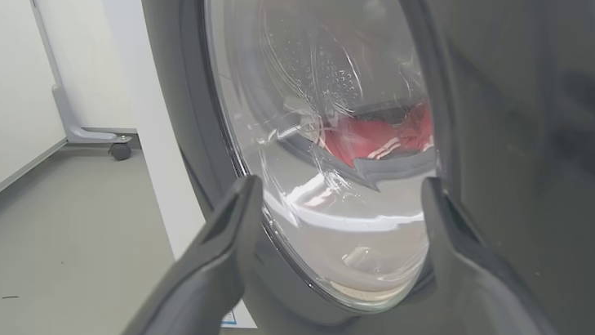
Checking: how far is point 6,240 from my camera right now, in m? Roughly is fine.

0.83 m

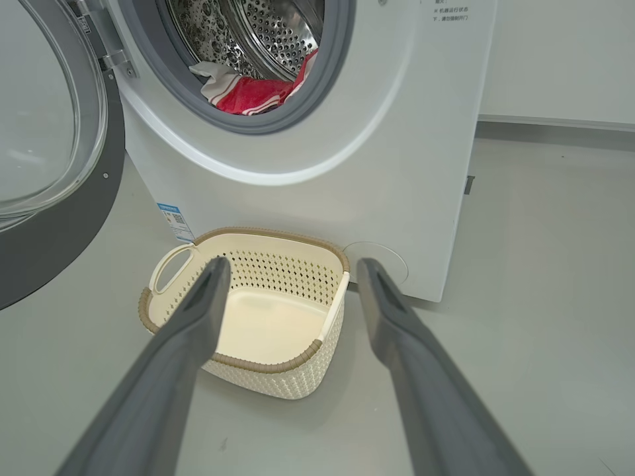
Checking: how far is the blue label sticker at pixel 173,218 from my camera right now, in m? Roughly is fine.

0.65 m

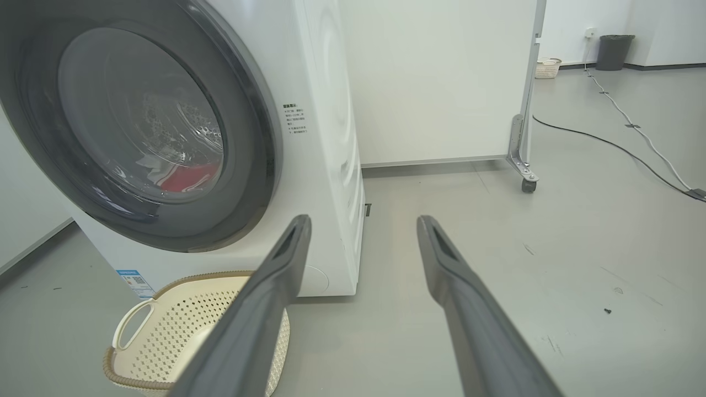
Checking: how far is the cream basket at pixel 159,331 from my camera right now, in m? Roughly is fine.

0.52 m

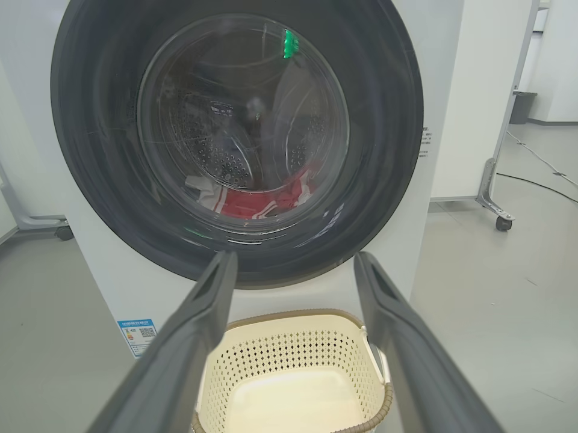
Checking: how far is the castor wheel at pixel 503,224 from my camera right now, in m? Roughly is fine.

1.04 m

